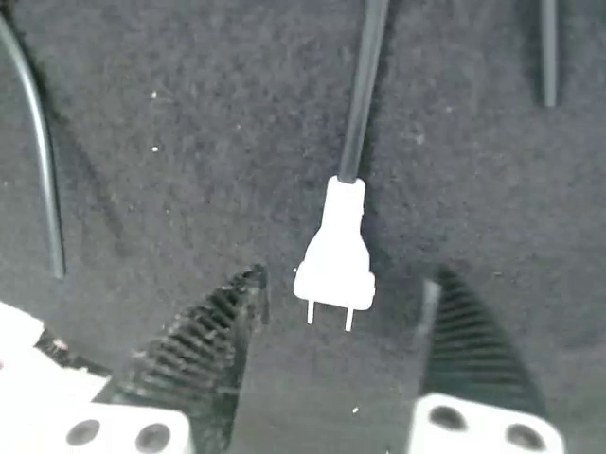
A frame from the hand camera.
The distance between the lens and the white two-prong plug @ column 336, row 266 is 118 mm.
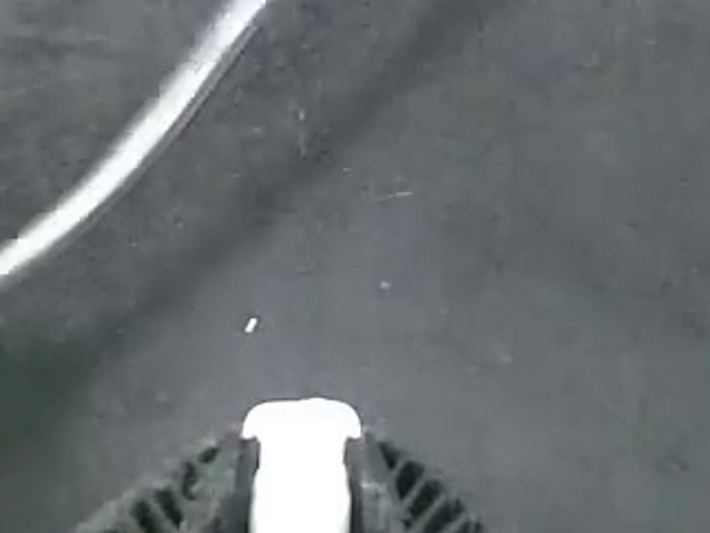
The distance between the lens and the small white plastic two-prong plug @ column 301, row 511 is 120 mm.
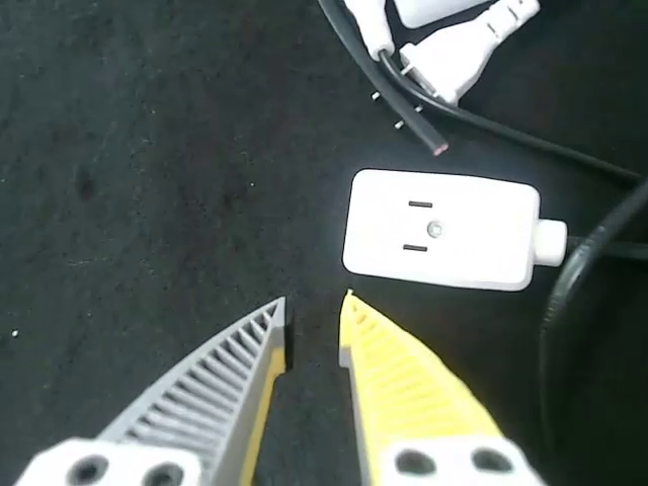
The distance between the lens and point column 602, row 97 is 133 mm.
